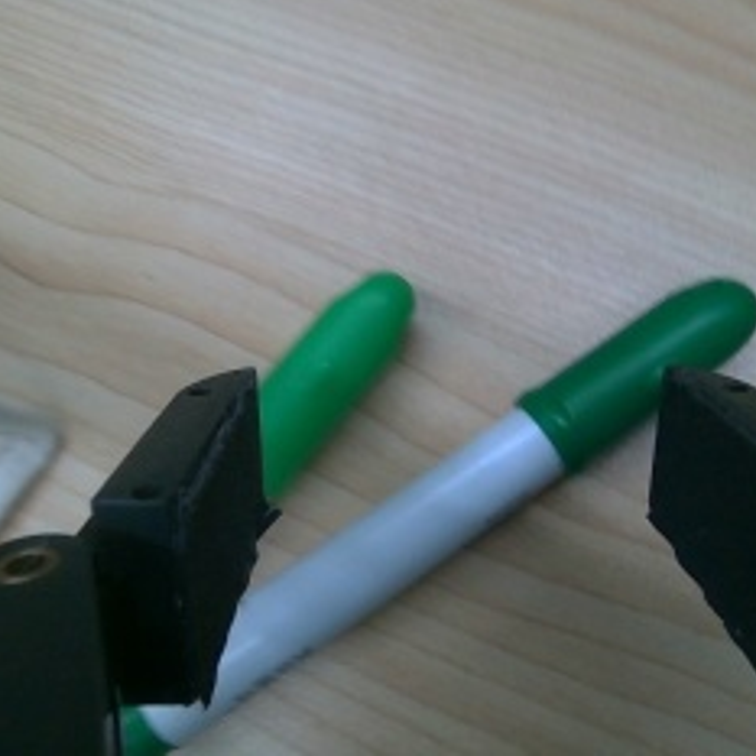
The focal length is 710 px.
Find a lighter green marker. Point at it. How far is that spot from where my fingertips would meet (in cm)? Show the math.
Where the fingertips would meet: at (453, 407), depth ≈ 11.2 cm
Lighter green marker: at (339, 368), depth ≈ 12.8 cm
Ahead = object depth - fingertip depth = 12.8 - 11.2 = 1.6 cm
Right of the fingertips ≈ -1.9 cm
Down from the fingertips ≈ -0.6 cm
Total distance = sqrt(ahead^2 + right^2 + down^2) = sqrt(1.6^2 + (-1.9)^2 + (-0.6)^2) = 2.6 cm
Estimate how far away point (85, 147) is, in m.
0.162
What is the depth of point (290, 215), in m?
0.153
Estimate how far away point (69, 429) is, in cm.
14.4
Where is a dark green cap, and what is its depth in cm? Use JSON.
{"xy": [640, 378], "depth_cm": 12.4}
